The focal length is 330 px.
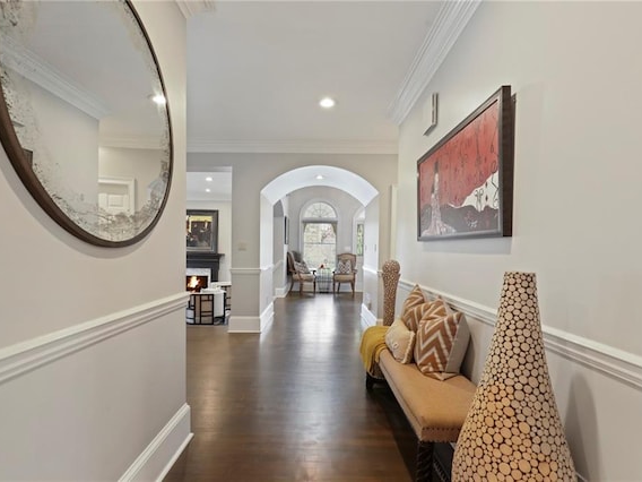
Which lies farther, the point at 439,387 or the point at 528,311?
the point at 439,387

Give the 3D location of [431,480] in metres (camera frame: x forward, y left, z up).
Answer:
(1.52, -0.50, -1.10)

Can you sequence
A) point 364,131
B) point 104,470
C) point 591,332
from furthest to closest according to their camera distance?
point 364,131 → point 104,470 → point 591,332

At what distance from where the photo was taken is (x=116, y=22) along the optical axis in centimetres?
127

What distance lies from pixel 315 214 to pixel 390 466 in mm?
7513

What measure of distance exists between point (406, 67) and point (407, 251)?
1524 millimetres

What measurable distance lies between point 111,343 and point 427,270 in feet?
6.72

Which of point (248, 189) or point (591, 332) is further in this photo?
point (248, 189)

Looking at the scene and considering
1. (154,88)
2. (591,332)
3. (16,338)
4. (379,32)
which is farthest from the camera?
(379,32)

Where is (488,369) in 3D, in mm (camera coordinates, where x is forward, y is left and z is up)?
(1142, -574, -440)

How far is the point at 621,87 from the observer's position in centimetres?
93

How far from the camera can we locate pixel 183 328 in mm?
1974

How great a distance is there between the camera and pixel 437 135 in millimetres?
2308

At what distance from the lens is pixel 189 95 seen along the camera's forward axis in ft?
9.91

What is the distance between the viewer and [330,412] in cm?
235

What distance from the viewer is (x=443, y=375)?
1779mm

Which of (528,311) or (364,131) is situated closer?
(528,311)

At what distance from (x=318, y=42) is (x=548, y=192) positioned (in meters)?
1.75

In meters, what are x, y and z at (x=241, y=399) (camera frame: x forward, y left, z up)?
(2.51, 0.61, -1.22)

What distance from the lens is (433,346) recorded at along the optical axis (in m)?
1.82

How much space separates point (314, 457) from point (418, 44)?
8.76 feet

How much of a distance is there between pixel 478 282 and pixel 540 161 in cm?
70

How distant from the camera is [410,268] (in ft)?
9.56
